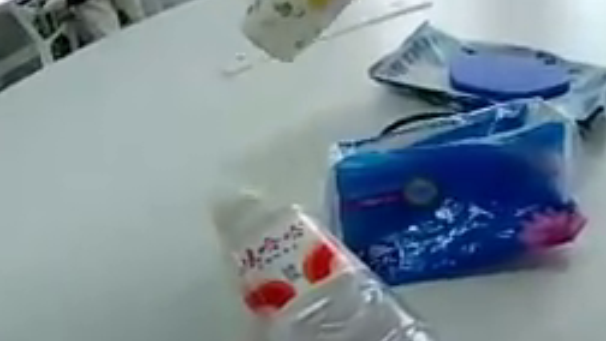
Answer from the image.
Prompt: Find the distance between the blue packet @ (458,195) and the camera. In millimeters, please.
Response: Approximately 270 millimeters

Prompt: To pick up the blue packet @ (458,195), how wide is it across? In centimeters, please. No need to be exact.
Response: Approximately 13 centimeters

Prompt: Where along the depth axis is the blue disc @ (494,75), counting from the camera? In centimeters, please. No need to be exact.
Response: Approximately 40 centimeters

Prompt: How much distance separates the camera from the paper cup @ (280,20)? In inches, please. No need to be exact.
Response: Approximately 13 inches

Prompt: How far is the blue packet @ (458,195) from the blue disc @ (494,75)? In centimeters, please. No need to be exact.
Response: Approximately 19 centimeters

